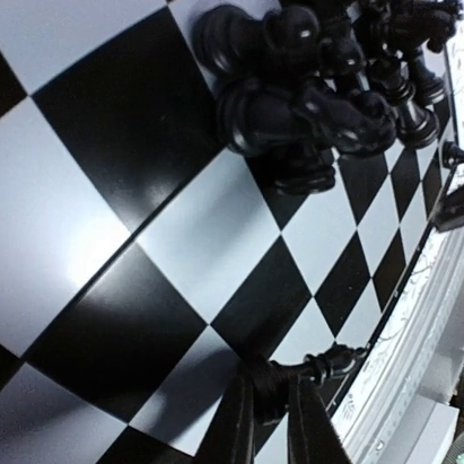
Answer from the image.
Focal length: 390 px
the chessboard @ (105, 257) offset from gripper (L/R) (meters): 0.03 to the left
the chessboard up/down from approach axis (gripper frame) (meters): 0.05 up
